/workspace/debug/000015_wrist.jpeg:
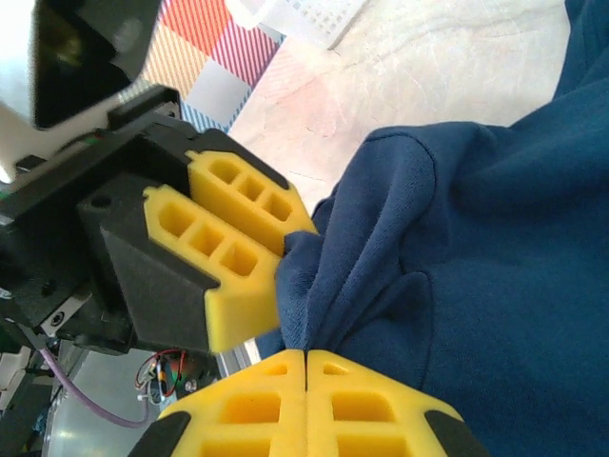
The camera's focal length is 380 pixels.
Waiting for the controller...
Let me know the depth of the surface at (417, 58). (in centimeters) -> about 33.6 cm
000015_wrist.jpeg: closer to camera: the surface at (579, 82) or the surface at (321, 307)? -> the surface at (321, 307)
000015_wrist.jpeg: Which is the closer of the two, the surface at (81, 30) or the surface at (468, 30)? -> the surface at (81, 30)
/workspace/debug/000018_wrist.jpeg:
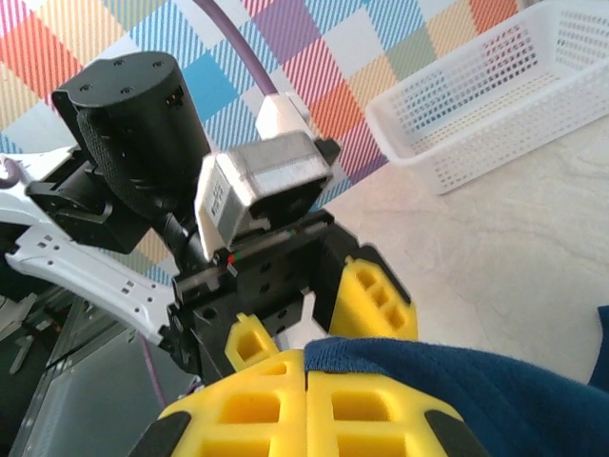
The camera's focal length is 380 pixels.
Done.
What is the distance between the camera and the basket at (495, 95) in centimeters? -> about 67.3 cm
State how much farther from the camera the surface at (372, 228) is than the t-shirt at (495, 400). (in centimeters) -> about 50.9 cm
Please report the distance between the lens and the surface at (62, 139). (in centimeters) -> about 62.0 cm
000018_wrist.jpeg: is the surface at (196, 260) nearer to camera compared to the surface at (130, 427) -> yes
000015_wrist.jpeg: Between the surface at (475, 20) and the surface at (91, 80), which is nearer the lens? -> the surface at (91, 80)
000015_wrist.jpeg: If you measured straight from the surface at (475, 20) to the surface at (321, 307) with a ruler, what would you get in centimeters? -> about 30.5 cm
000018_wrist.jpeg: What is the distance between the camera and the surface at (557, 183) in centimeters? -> about 47.5 cm
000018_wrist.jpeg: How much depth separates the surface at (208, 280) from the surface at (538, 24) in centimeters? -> about 44.0 cm
